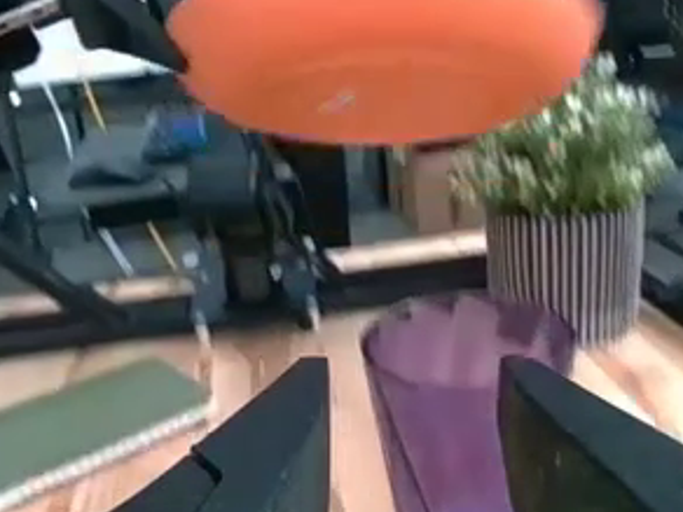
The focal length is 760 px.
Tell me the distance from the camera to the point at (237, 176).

692 mm

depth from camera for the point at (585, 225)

603 mm

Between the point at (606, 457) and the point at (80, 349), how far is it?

726 mm

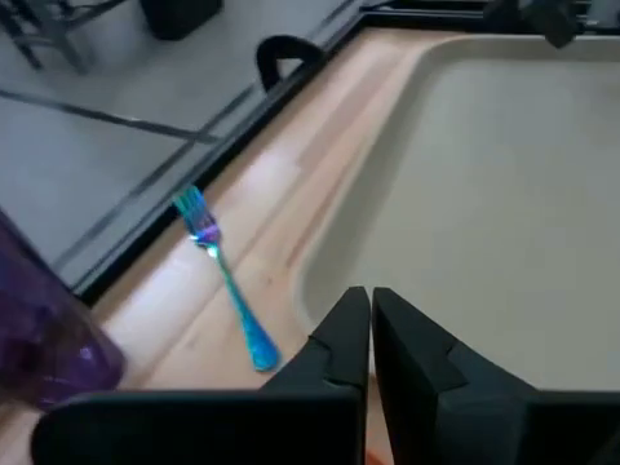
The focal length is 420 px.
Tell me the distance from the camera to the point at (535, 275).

292 mm

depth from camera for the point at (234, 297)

337 mm

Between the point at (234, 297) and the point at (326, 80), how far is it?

342 mm

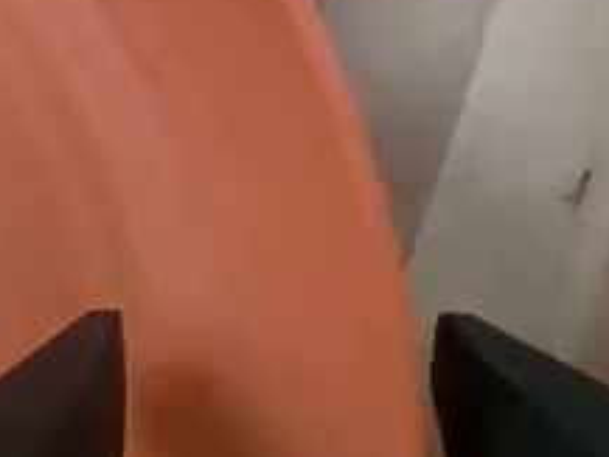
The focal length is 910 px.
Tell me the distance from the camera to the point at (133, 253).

118 mm

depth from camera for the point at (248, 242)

108 mm

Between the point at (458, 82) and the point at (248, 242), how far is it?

42 mm

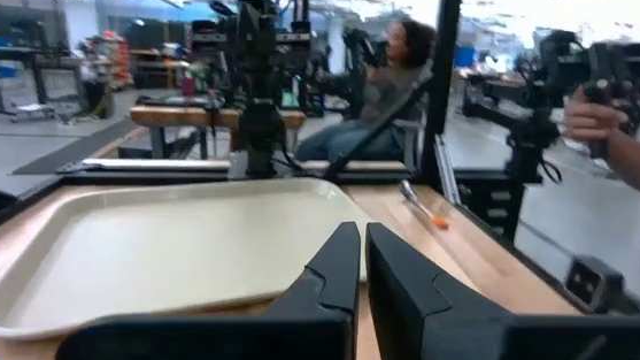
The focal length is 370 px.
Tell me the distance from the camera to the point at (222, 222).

590 mm

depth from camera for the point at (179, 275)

446 mm

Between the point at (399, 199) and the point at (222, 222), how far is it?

335 mm

